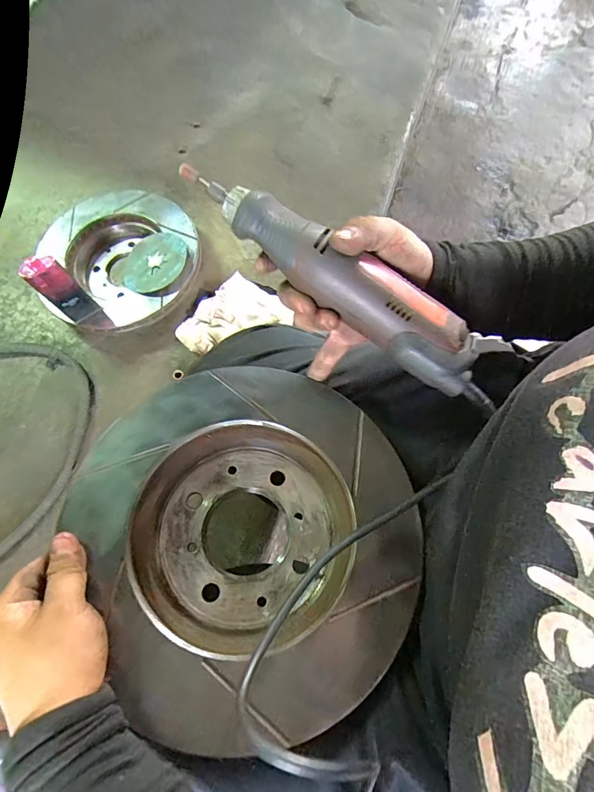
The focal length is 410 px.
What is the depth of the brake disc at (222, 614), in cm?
30.6
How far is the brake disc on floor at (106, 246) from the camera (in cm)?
65.3
